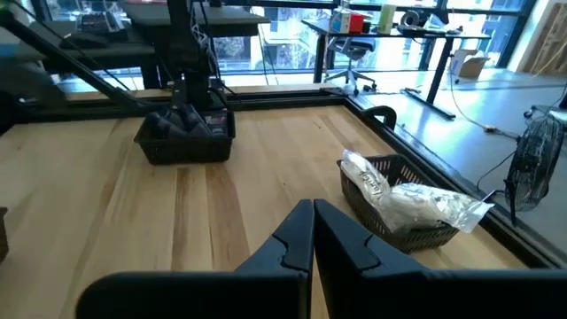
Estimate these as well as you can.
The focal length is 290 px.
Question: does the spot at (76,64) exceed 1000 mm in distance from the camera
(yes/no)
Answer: no

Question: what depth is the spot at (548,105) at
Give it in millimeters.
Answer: 3168

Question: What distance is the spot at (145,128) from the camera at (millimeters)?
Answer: 483

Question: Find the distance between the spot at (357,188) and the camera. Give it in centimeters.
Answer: 37.1

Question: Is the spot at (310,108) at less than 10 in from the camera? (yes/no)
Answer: no

